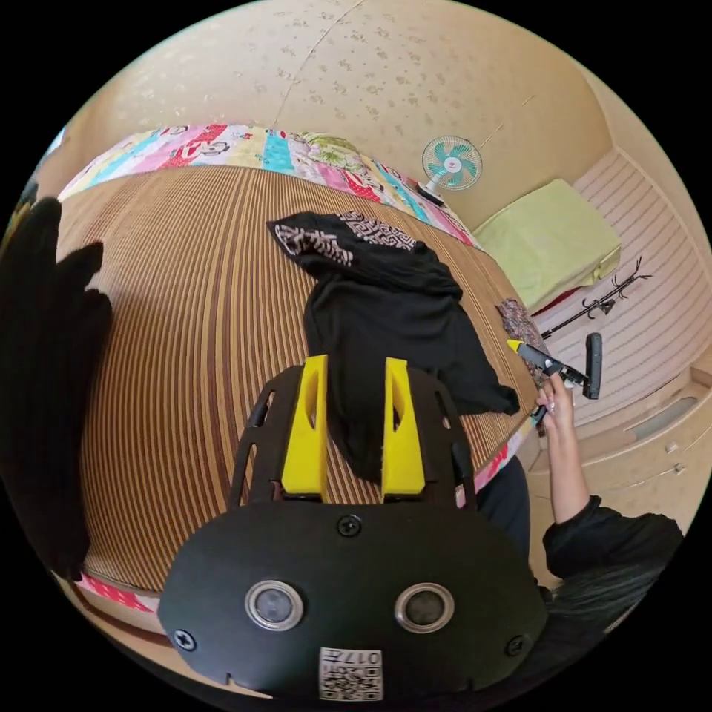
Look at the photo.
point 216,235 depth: 26 centimeters
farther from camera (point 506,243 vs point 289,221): point 506,243
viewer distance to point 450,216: 109 centimeters
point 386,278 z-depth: 38 centimeters
